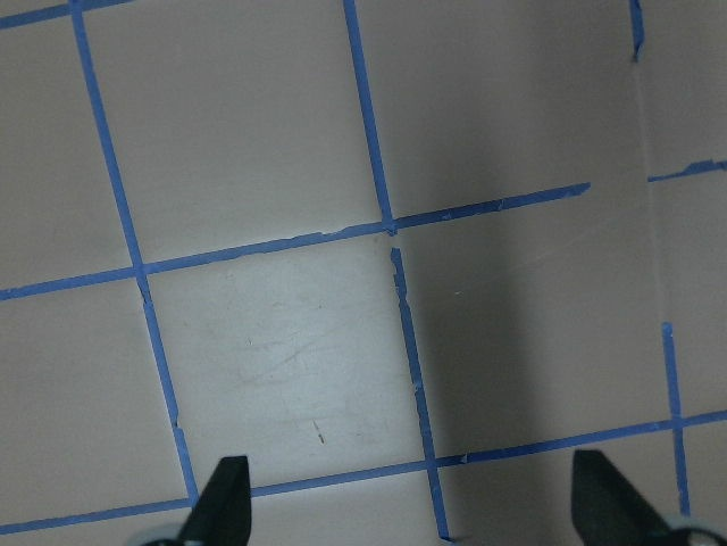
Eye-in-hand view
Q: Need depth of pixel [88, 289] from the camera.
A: 50 centimetres.
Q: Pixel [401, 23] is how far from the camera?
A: 46 centimetres.
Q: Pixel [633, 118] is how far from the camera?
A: 47 centimetres.
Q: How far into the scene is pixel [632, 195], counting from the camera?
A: 48 centimetres.
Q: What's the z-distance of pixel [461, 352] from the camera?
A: 50 centimetres.
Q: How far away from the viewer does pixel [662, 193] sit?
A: 48 centimetres.
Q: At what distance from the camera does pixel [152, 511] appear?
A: 54 centimetres.
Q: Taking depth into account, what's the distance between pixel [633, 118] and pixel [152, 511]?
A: 60 centimetres.
